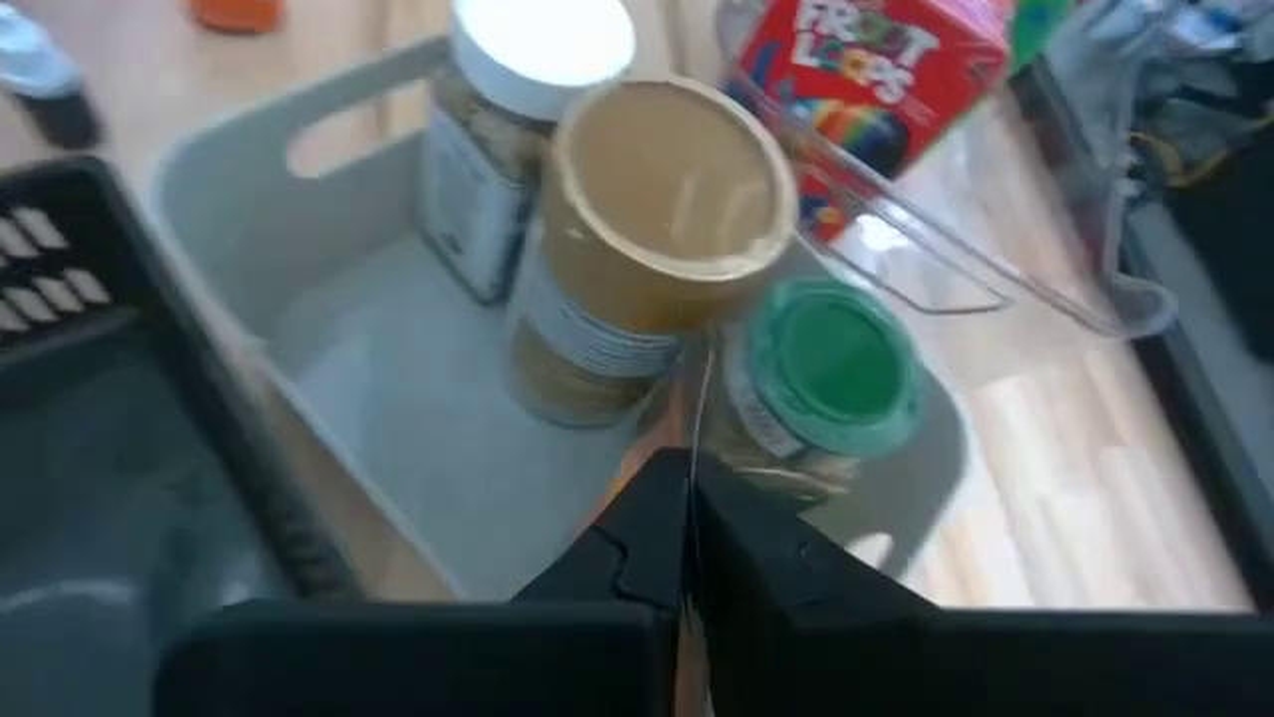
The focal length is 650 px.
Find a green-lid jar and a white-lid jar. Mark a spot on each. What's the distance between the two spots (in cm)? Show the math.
Green-lid jar: at (817, 401), depth ~ 13.6 cm
White-lid jar: at (538, 48), depth ~ 15.4 cm
Offset across the image ~ 10.4 cm
Depth offset = 15.4 - 13.6 = 1.8 cm
Distance = sqrt(offset across the image**2 + depth offset**2) = sqrt(10.4**2 + 1.8**2) = 10.6 cm
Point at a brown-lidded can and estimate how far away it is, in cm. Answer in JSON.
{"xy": [665, 222], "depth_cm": 14.7}
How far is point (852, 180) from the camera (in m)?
0.244
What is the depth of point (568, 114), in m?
0.145
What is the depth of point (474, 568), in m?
0.204
